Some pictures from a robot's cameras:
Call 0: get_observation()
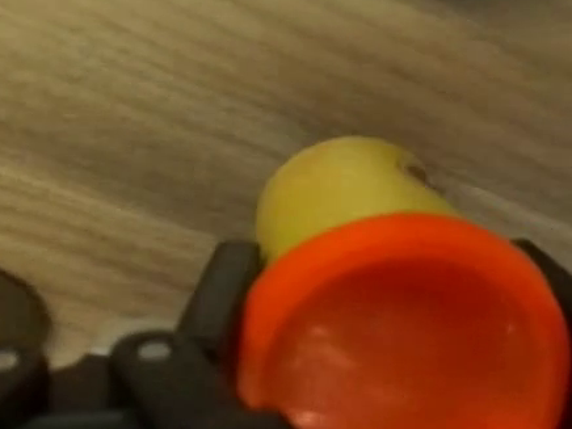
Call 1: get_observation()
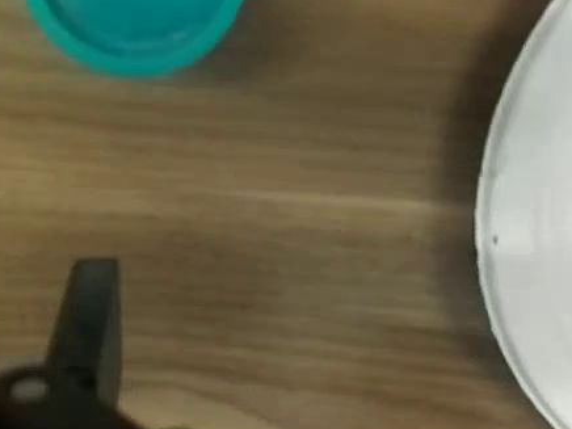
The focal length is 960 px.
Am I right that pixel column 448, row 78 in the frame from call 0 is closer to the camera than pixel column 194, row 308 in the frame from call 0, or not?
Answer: No
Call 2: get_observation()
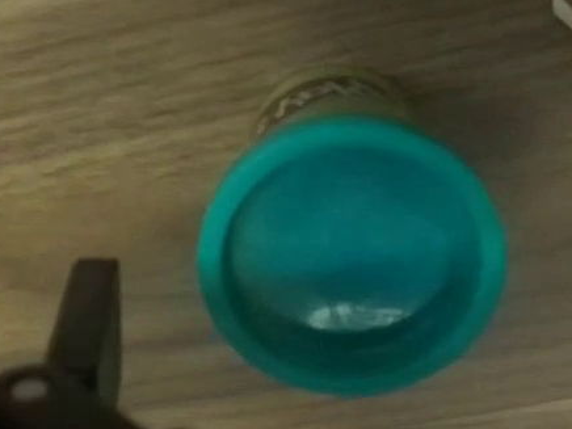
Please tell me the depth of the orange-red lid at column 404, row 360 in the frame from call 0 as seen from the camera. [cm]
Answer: About 15.5 centimeters from the camera.
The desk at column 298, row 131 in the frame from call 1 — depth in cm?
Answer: Estimated at 27.8 centimeters.
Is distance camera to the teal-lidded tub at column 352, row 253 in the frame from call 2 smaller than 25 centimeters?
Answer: Yes
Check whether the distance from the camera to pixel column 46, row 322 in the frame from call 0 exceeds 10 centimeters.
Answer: Yes
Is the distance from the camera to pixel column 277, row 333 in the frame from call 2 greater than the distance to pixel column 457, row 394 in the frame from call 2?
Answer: No
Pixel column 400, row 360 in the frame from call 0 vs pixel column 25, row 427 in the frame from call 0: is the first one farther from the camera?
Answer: Yes
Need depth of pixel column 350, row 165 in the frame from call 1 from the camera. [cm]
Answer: Approximately 28.3 centimeters.
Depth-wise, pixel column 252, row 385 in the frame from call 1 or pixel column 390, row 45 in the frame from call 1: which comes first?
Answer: Pixel column 390, row 45 in the frame from call 1, it seems.
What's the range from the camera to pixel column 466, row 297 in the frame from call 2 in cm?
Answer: Around 16.4 centimeters.
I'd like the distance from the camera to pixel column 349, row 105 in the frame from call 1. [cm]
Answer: Around 27.5 centimeters.
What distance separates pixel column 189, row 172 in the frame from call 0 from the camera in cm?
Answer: Around 21.8 centimeters.
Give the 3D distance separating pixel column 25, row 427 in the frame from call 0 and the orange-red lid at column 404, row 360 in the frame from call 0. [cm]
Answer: The distance is about 6.6 centimeters.
